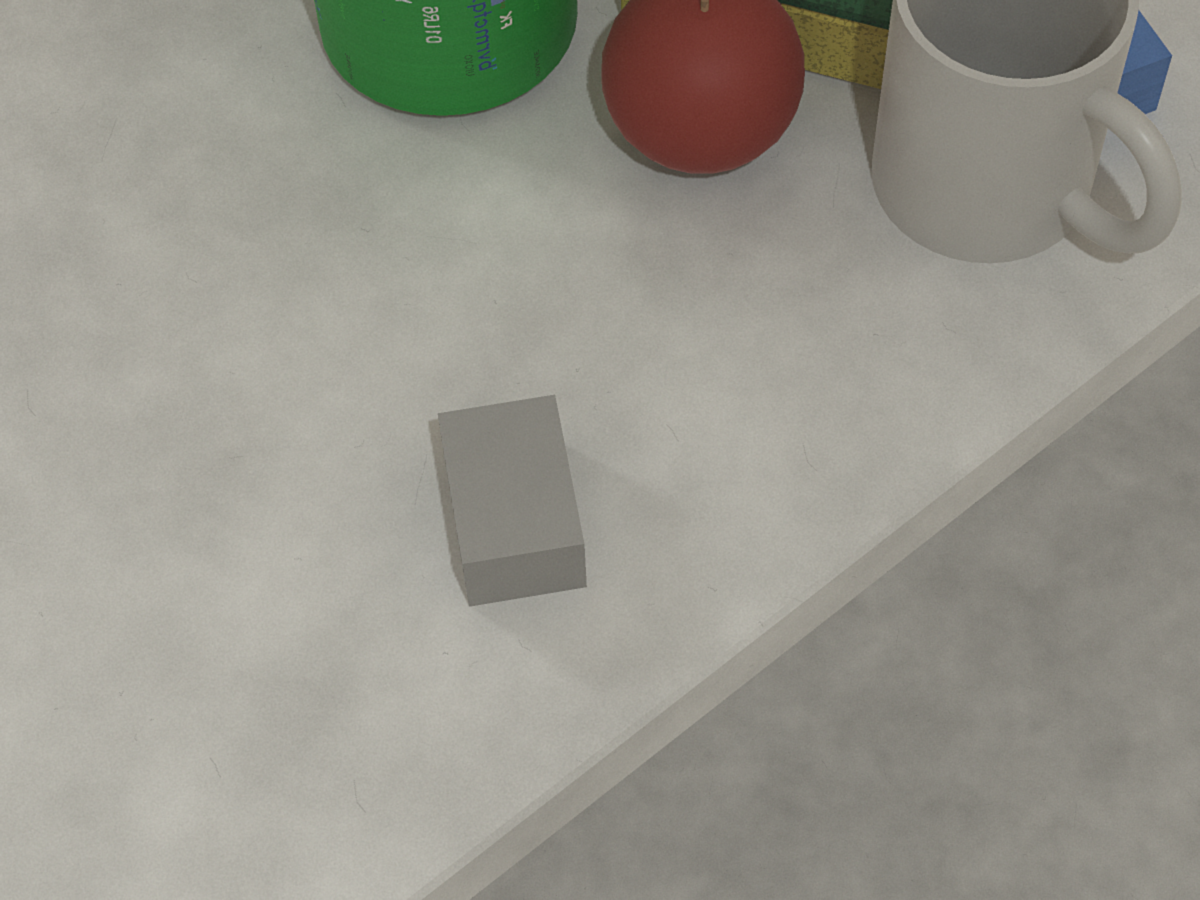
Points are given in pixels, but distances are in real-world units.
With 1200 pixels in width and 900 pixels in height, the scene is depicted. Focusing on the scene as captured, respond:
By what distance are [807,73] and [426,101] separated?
0.13 metres

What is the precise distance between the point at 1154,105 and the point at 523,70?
8.13 inches

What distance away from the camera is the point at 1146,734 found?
1526 millimetres

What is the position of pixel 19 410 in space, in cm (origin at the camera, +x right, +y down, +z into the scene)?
(-17.8, -1.2, 72.0)

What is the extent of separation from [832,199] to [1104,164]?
89 millimetres

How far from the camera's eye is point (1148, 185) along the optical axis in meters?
0.68

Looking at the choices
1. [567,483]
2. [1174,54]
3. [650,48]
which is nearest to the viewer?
[567,483]

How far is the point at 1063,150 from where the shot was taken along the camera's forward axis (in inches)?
27.43

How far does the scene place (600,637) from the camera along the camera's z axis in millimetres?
677

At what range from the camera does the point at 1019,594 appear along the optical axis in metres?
1.58

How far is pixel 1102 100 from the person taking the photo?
2.221 feet

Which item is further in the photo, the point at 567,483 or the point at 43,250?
the point at 43,250

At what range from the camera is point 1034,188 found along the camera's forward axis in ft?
2.33

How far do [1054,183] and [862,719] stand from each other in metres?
0.86

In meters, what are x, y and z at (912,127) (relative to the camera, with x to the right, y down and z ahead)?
(0.094, -0.097, 0.704)

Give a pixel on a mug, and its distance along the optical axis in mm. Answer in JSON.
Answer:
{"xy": [1012, 136], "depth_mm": 685}

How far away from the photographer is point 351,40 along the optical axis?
751 mm

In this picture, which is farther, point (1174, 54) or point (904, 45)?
point (1174, 54)
